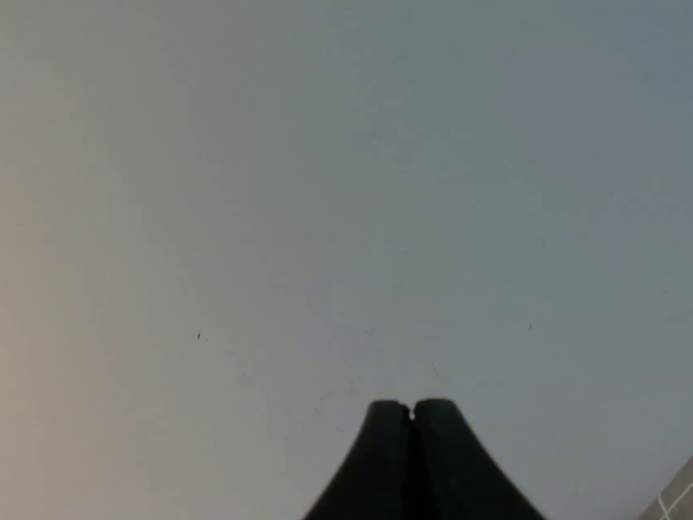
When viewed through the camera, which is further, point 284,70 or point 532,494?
point 532,494

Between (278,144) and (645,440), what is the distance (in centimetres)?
36.4

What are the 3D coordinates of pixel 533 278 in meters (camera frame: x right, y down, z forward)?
(0.137, 0.014, 0.541)

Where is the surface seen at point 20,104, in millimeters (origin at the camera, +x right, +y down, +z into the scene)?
(-201, -96, 469)

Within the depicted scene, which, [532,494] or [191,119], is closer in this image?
[191,119]

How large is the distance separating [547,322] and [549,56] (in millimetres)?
199

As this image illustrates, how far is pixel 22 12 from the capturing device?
44.5 cm

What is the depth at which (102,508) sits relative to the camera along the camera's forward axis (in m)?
0.620

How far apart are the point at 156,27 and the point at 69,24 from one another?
0.051 metres

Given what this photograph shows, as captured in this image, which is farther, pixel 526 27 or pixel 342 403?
pixel 342 403

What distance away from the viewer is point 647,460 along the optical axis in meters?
0.581

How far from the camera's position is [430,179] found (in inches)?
19.48

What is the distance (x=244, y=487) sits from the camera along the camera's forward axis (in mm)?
624

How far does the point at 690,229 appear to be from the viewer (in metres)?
0.519

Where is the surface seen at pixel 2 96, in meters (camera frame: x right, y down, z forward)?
(-0.212, -0.101, 0.467)

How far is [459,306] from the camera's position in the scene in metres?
0.552

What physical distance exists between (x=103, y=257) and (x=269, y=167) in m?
0.133

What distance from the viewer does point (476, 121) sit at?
18.79 inches

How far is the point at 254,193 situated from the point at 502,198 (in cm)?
17.0

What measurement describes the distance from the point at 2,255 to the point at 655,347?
0.472m

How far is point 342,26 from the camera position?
448 millimetres
